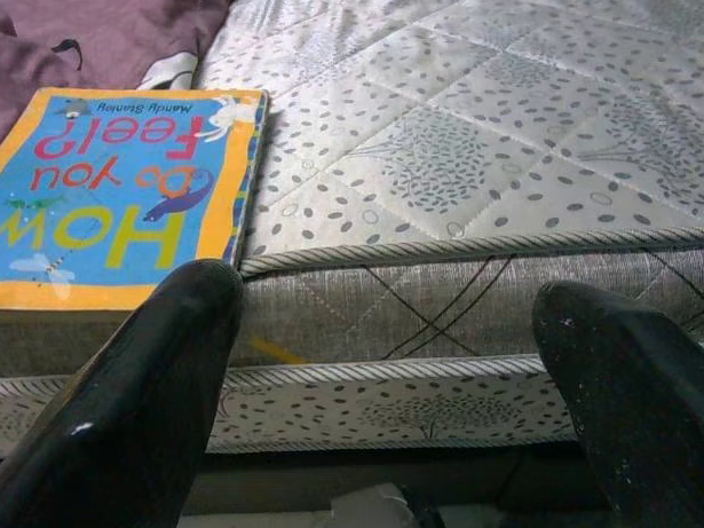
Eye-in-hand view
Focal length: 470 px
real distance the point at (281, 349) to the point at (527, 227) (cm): 14.8
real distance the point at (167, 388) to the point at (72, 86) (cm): 36.5
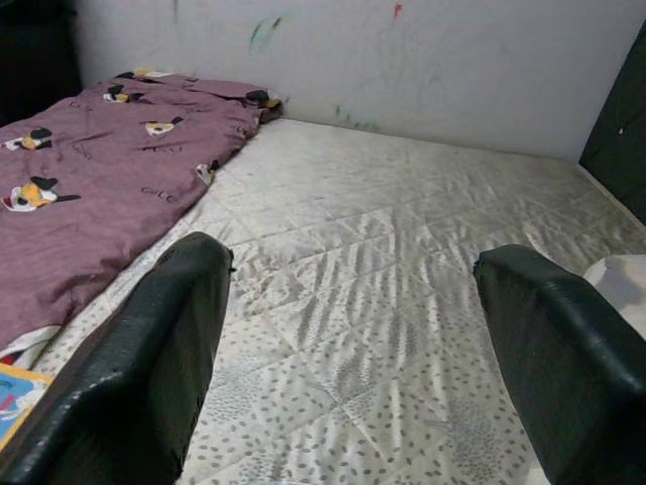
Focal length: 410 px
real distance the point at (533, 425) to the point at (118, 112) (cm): 133.1
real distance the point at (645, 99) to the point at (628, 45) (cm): 19.8
